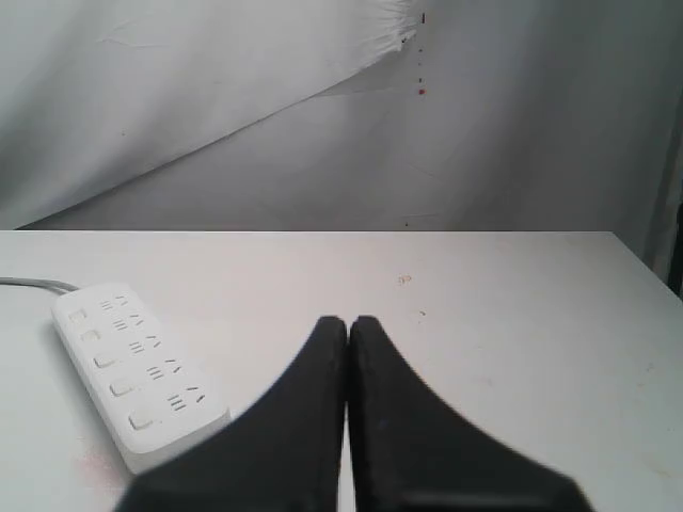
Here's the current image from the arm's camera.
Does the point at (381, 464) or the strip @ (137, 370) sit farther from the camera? strip @ (137, 370)
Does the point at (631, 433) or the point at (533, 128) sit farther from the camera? point at (533, 128)
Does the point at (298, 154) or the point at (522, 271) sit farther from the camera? point at (298, 154)
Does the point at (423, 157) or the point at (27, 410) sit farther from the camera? point at (423, 157)
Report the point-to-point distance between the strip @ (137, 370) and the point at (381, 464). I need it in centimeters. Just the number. 40.0
